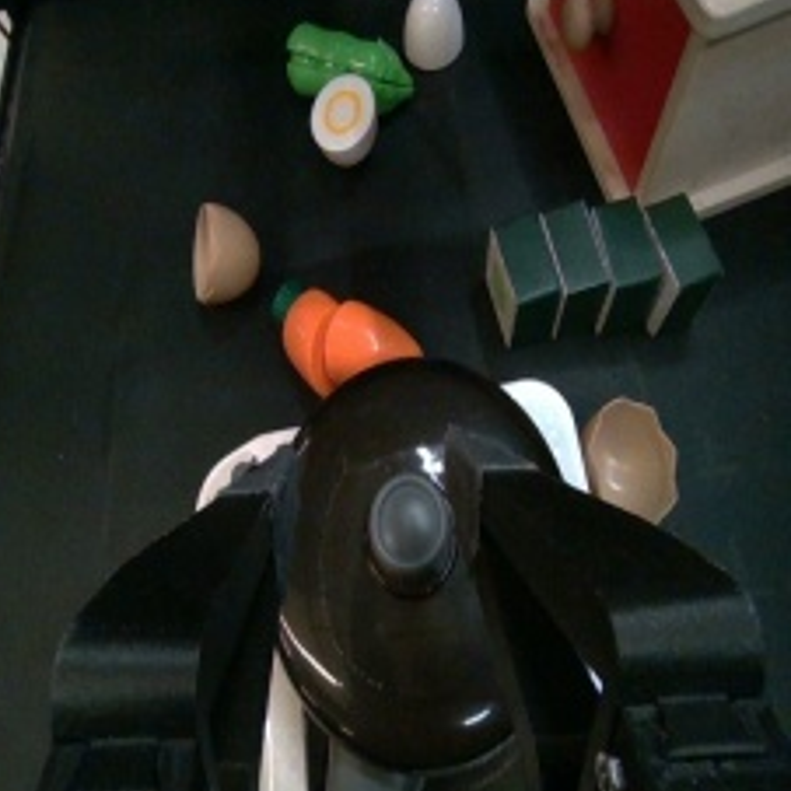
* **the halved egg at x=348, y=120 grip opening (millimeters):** 39
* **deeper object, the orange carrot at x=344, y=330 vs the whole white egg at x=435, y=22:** whole white egg
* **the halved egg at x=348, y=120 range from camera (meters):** 0.326
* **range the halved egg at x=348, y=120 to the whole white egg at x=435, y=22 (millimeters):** 79
